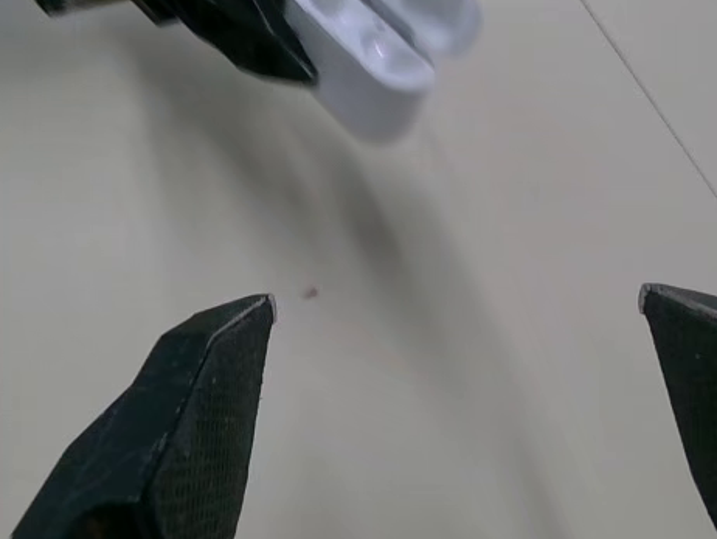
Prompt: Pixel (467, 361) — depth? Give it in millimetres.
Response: ~248 millimetres

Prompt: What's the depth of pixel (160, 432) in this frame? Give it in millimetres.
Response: ~65 millimetres

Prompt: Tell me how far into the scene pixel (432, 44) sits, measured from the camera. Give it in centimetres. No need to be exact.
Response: ~16 centimetres

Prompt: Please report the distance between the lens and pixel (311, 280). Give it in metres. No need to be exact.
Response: ~0.26 metres

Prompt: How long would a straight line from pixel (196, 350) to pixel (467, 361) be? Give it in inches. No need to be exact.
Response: ~7 inches

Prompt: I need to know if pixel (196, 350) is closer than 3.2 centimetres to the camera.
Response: No

